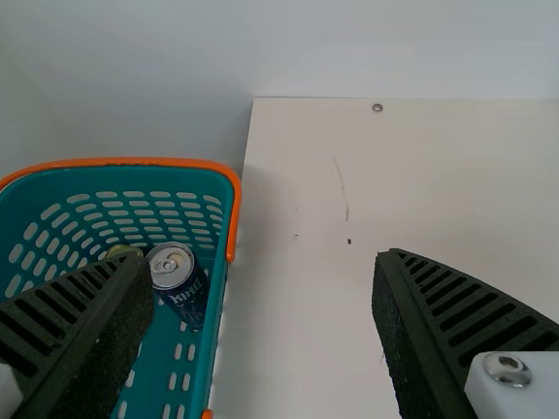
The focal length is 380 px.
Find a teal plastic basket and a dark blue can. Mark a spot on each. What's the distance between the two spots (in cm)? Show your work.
Teal plastic basket: pixel (3, 261), depth ≈ 39.0 cm
Dark blue can: pixel (183, 285), depth ≈ 38.7 cm
Difference in the image plane ≈ 19.1 cm
Depth difference = 39.0 - 38.7 = 0.3 cm
Straight-line distance = √(difference in the image plane² + depth difference²) = √(19.1² + 0.3²) = 19.1 cm
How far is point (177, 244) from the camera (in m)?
0.403
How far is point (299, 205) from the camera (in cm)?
43.6
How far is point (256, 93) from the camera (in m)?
0.518
